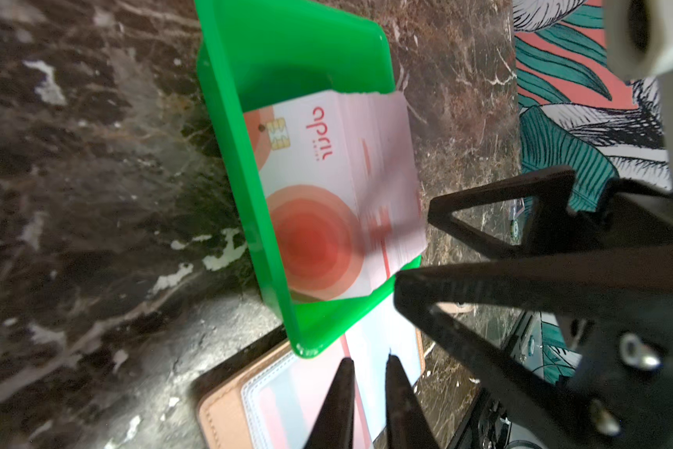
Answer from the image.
**Question:** Is my hand nearer to the red-orange circle at (316, 225) or to the green tray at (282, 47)?
[A] the green tray [B] the red-orange circle
**Answer:** B

